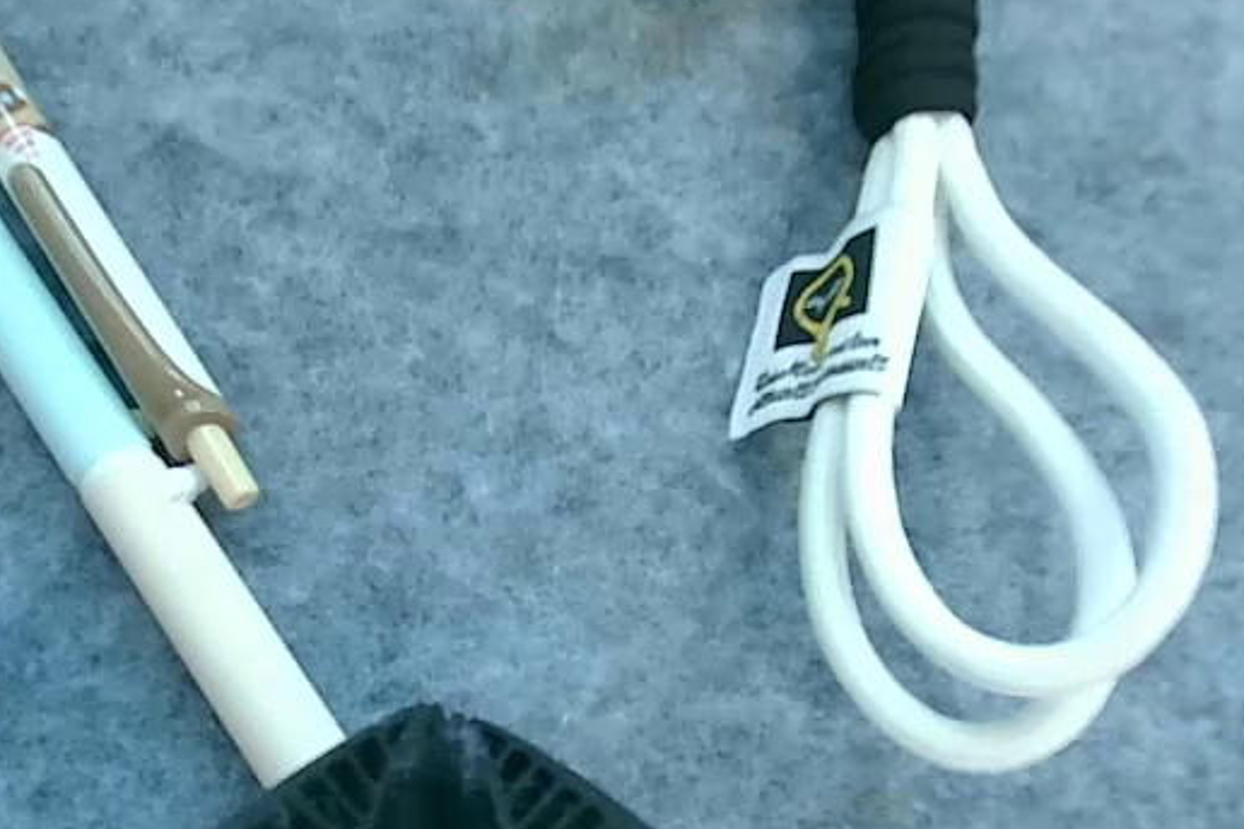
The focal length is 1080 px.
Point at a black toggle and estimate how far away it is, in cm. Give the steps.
Pixel: (917, 32)
Edges: (857, 48), (975, 48)
Size in the image = 975 - 857 = 118 px
Physical size: about 1.6 cm
Depth = focal length * physical size / size in the image = 1080 * 1.6 / 118 = 14.6 cm
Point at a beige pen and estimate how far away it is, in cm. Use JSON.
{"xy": [83, 239], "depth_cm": 15.0}
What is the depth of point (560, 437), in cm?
15.3
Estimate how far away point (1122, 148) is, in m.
0.162
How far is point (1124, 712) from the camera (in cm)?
14.1
